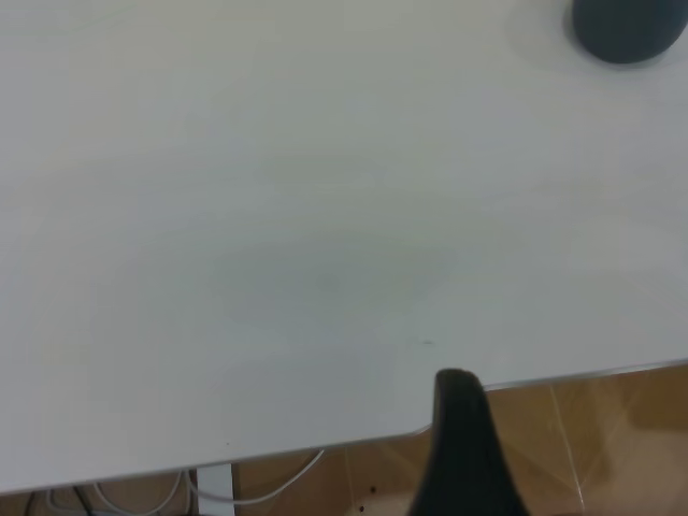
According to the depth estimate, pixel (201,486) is one thousand four hundred forty-five millimetres from the camera.
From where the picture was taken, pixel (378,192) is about five hundred thirty-two millimetres away.
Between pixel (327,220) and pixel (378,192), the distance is forty-eight millimetres.
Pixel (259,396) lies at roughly four hundred seventy-two millimetres from the camera.
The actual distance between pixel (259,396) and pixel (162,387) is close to seventy millimetres.
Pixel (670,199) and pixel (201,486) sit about one thousand two hundred eight millimetres from each other.
